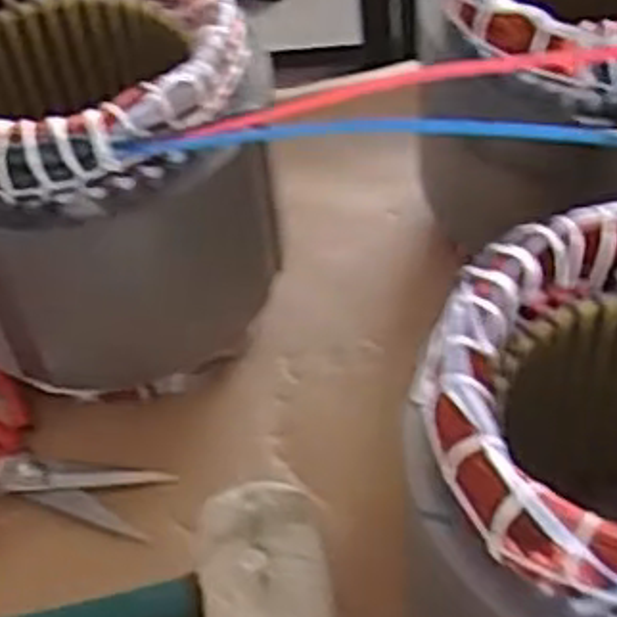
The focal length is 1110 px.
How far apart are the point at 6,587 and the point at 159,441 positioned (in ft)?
0.28

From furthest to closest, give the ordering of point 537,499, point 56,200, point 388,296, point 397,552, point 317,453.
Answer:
1. point 388,296
2. point 317,453
3. point 397,552
4. point 56,200
5. point 537,499

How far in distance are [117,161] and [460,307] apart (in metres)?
0.14

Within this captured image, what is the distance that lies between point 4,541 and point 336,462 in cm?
14.1

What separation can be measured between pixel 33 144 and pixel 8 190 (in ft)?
0.06

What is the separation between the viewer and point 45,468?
18.92 inches

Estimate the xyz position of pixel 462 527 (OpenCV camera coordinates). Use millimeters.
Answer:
(45, 63, 318)

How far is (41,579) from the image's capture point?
1.525ft

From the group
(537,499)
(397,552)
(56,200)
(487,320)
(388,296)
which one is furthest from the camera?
(388,296)

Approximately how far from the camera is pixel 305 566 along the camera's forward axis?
40.7 cm

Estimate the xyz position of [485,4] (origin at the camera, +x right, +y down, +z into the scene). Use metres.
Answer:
(0.070, -0.119, 0.432)

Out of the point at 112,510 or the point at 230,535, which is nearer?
the point at 230,535

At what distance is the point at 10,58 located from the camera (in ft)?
1.59

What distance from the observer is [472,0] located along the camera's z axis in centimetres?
43.8

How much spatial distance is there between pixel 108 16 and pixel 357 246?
16.4 centimetres

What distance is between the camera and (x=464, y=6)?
44.1cm

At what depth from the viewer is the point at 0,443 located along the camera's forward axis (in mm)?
494

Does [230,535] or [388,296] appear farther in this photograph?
[388,296]

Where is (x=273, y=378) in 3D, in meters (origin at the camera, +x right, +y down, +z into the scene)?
(-0.016, 0.032, 0.516)

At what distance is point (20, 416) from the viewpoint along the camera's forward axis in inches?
19.92

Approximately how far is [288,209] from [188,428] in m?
0.14

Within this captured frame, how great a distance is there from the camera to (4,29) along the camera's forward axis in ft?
1.57

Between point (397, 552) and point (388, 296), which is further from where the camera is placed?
point (388, 296)
